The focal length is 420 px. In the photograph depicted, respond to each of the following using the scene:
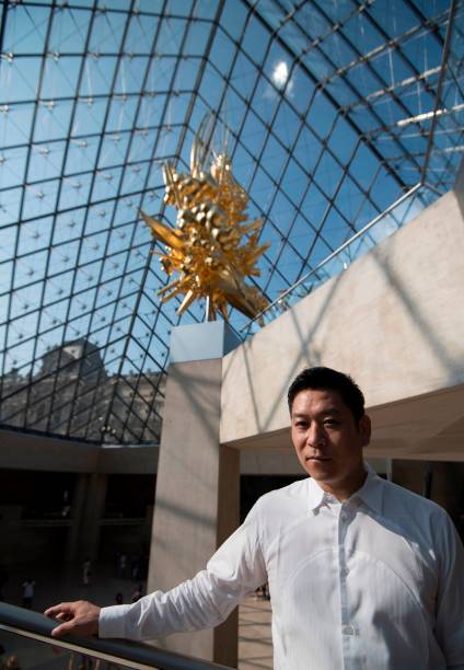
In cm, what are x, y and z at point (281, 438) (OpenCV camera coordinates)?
(66, 138, 566)

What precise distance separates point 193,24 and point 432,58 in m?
11.2

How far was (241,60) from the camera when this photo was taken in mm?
21062

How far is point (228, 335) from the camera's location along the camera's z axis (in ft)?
23.6

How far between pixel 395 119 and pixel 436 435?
58.1ft

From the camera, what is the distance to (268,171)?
916 inches

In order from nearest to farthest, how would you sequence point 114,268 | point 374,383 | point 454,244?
point 454,244 → point 374,383 → point 114,268

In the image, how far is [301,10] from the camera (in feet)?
57.8

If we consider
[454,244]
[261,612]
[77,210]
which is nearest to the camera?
[454,244]

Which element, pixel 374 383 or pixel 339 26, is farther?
pixel 339 26

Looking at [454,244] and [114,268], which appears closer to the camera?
[454,244]

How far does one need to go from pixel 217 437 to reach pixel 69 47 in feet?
51.5

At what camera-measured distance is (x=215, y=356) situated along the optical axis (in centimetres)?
707

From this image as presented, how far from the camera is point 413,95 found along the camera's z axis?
16.5m

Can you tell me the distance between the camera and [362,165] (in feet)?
70.5

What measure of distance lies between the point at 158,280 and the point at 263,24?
15.5 metres

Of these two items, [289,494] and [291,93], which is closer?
[289,494]

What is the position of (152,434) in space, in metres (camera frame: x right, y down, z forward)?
(-5.40, 6.74, 28.88)

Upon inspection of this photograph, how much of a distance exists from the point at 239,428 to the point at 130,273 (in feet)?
74.9

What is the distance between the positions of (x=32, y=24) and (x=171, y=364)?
511 inches

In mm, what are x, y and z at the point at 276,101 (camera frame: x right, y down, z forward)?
(2264, -11934, 21688)

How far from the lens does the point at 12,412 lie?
21641 millimetres

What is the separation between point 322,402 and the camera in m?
1.27
